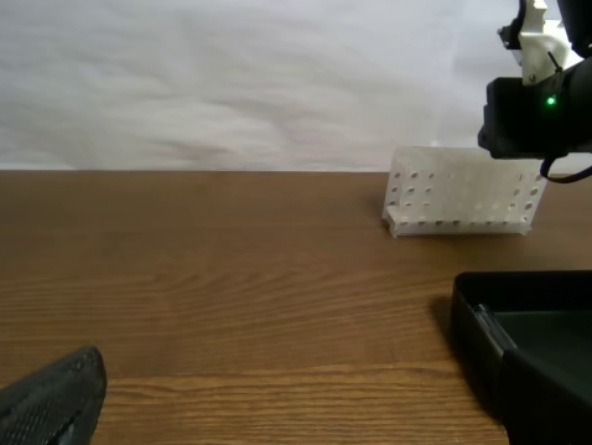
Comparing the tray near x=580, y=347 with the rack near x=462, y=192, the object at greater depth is the rack.
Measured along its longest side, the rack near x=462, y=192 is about 18.9 cm.
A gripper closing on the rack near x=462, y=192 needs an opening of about 10.5 cm.
